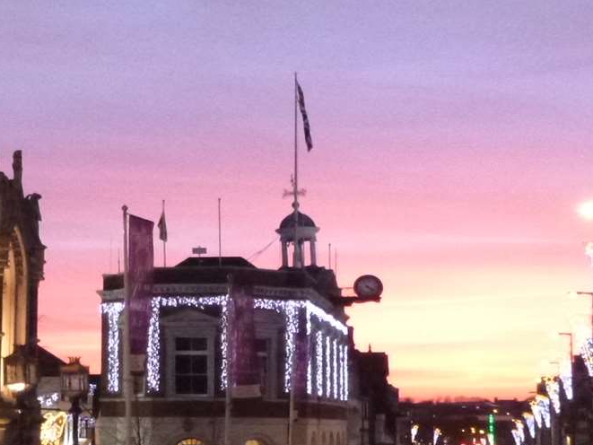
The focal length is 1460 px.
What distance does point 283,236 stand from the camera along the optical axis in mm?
71793

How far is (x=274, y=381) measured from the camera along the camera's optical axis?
202ft

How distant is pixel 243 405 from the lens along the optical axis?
61146mm

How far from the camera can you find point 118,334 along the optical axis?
191ft

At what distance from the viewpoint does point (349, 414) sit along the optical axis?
78.2 meters

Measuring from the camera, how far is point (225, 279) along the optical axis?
62.3 metres

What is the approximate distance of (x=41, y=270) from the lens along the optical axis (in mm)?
23967

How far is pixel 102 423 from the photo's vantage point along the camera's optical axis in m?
61.7

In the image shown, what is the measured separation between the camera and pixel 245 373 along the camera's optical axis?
46123 mm

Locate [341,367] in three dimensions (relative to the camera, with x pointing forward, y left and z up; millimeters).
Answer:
(76522, -2306, -7590)
